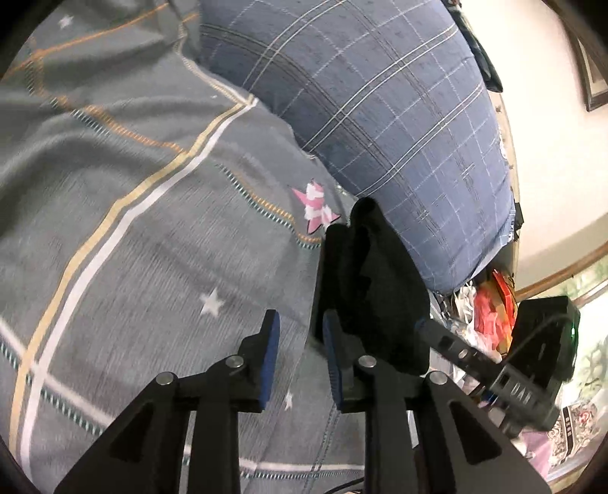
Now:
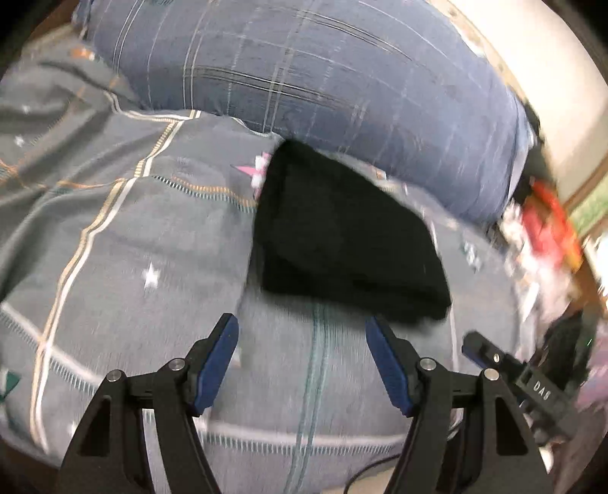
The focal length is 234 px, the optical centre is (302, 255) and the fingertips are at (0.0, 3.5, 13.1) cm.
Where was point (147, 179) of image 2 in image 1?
[212, 166]
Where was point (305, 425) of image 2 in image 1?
[319, 458]
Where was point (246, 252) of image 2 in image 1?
[307, 298]
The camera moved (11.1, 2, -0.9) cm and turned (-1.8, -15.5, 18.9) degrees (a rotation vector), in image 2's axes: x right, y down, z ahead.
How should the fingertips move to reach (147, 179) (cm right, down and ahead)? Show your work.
In image 1: (212, 166)
Lens distortion: too large to triangulate
Depth by eye ≈ 19.6 cm
Right of the camera ≈ -16.2 cm
Down from the camera ≈ -8.0 cm
From the fingertips = (right, down, depth) - fingertips = (-16.2, -8.0, 19.6) - (0.0, 3.5, 13.1) = (-16.2, -11.5, 6.5) cm
Between the fingers? no
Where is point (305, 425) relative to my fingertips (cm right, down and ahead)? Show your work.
In image 1: (319, 458)
Lens distortion: too large to triangulate
Depth by eye ≈ 15.1 cm
Right of the camera ≈ 0.2 cm
Down from the camera ≈ 13.6 cm
From the fingertips = (right, down, depth) - fingertips = (0.2, 13.6, 15.1) - (0.0, 3.5, 13.1) = (0.2, 10.1, 2.0) cm
Between the fingers? no
